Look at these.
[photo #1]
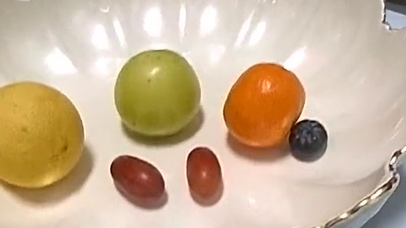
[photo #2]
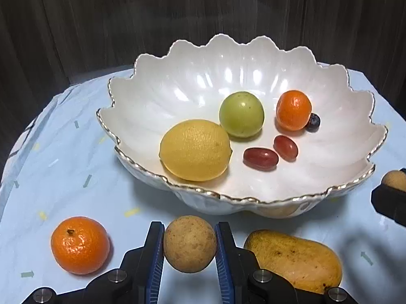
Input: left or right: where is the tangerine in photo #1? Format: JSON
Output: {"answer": "right"}
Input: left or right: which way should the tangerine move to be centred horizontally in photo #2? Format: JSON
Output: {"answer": "right"}
